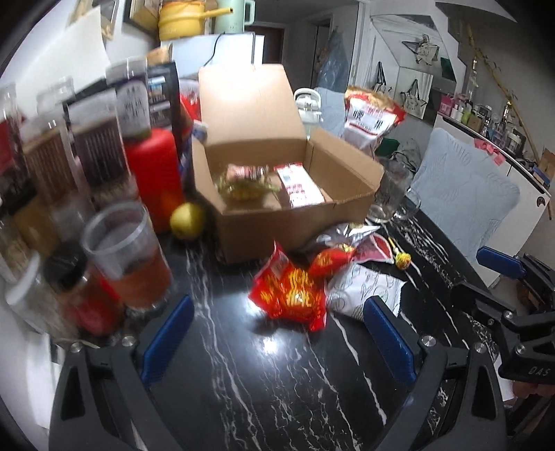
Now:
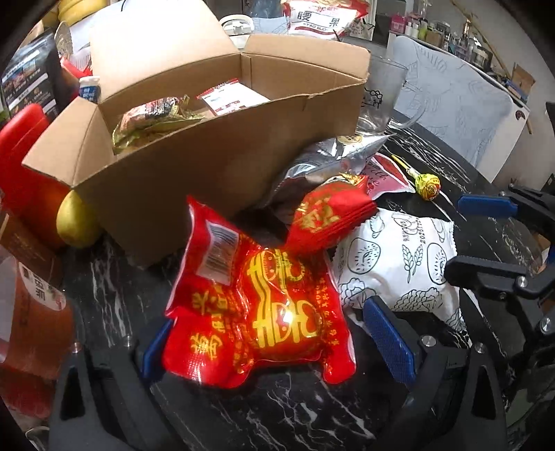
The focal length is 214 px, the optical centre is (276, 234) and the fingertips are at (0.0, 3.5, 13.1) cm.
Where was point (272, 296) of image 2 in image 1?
[297, 287]
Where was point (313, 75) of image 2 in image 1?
[348, 176]
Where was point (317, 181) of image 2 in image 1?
[330, 245]
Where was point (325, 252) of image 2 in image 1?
[325, 278]
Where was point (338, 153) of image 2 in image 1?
[346, 233]
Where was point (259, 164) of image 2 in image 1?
[305, 230]
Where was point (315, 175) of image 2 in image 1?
[330, 242]
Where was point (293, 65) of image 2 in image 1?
[338, 164]
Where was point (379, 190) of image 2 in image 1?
[367, 257]
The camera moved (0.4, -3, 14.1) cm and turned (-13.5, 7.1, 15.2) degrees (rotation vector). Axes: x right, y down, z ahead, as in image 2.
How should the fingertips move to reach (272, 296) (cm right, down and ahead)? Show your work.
Match in image 1: (297, 287)
Lens distortion: small
Without the rotation = (297, 287) rotated by (13.5, -7.1, -15.2) degrees = (277, 232)
Parallax in y = 232 - 296 = -64 px
Pixels from centre = 232 - 234 = -2 px
Depth = (focal length * move down - pixels from centre * move ahead) / parallax = (214 * (-3) - (-2) * 14.1) / (-64) = (-642 - (-28.2)) / (-64) = -613.8 / (-64) = 9.6 cm
Right of the camera = (x - centre x) * depth / focal length = (272 - 276) * 9.6 / 214 = -0.2 cm
Down from the camera = (y - centre y) * depth / focal length = (296 - 234) * 9.6 / 214 = 2.8 cm
Offset = (right, down, depth) - fingertips = (-0.2, 2.8, 9.6) - (0.0, 3.5, 13.1) = (-0.2, -0.7, -3.5) cm
Would the fingertips close on that exact spot? maybe
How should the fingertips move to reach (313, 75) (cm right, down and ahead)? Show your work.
Match in image 1: (348, 176)
Lens distortion: too large to triangulate
Depth by eye ~ 18.8 cm
Right of the camera ~ 4.1 cm
Down from the camera ~ -17.9 cm
Offset = (right, down, depth) - fingertips = (4.1, -17.9, 18.8) - (0.0, 3.5, 13.1) = (4.1, -21.4, 5.7) cm
Would the fingertips close on that exact spot? no
